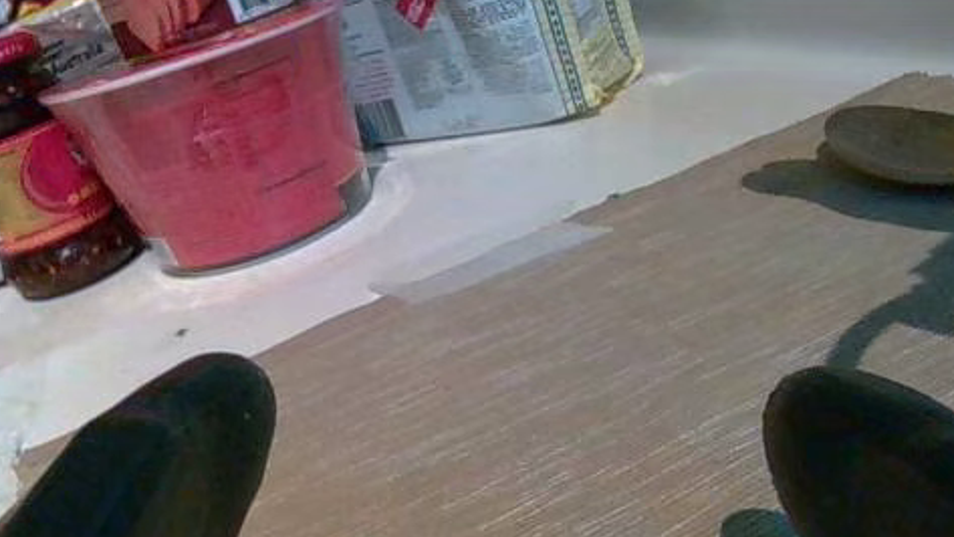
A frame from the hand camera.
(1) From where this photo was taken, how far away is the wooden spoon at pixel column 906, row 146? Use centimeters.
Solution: 24.2 centimeters, roughly.
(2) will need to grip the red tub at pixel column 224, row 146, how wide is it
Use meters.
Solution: Just about 0.102 meters.
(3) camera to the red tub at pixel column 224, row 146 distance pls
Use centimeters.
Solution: Estimated at 31.2 centimeters.
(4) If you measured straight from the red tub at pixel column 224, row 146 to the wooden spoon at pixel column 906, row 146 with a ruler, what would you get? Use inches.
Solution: About 9.2 inches.
